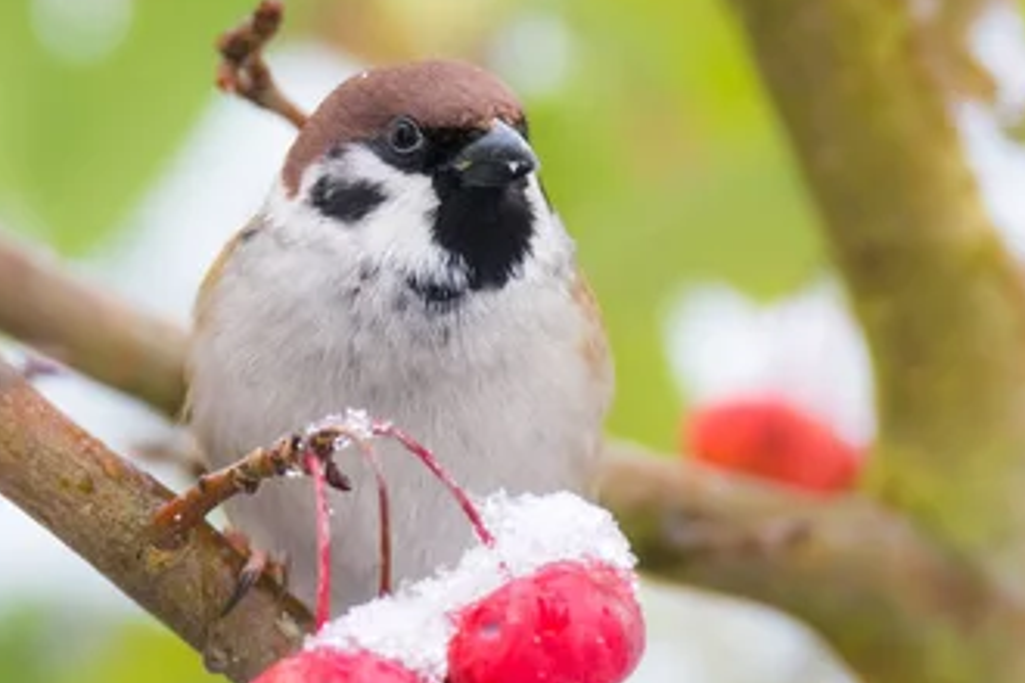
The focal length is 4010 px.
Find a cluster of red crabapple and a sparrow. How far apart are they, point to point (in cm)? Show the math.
Cluster of red crabapple: pixel (436, 672), depth ≈ 36.0 cm
Sparrow: pixel (399, 321), depth ≈ 48.9 cm
Gap in the image plane ≈ 3.2 cm
Depth gap = 48.9 - 36.0 = 12.9 cm
Total distance = √(gap in the image plane² + depth gap²) = √(3.2² + 12.9²) = 13.3 cm
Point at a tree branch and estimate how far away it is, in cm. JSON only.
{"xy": [874, 144], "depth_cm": 49.5}
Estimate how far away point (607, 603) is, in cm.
35.7
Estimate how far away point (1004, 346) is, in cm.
50.8
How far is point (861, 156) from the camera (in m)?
0.495
